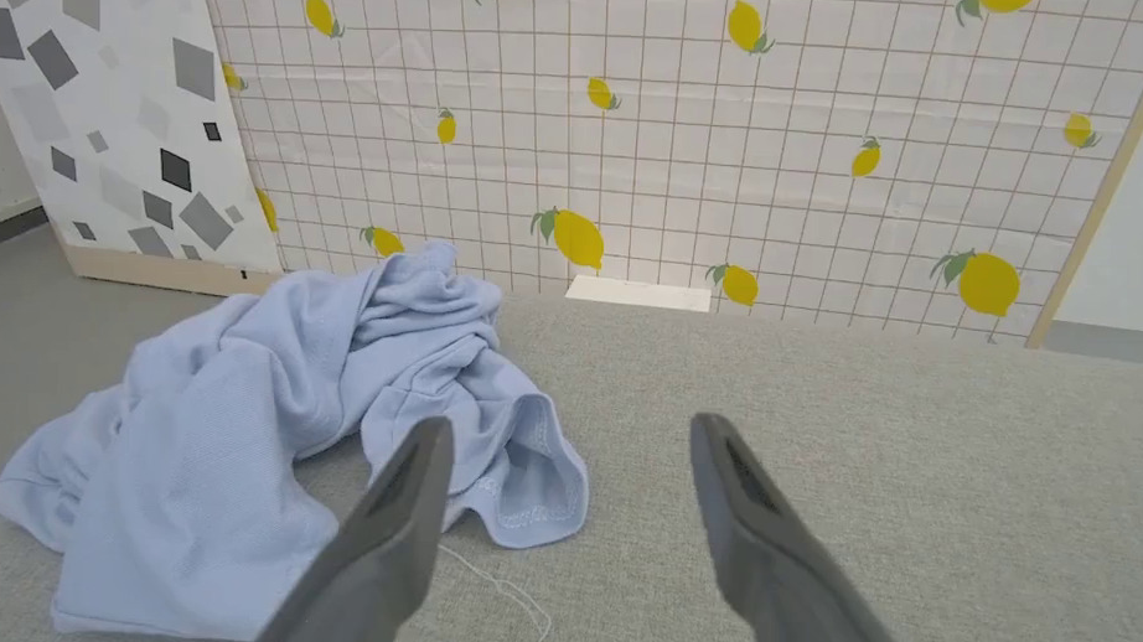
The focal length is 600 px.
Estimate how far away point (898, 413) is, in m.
0.328
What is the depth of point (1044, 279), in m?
0.798
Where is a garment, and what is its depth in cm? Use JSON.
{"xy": [253, 439], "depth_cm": 23.2}
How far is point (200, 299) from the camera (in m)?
1.225
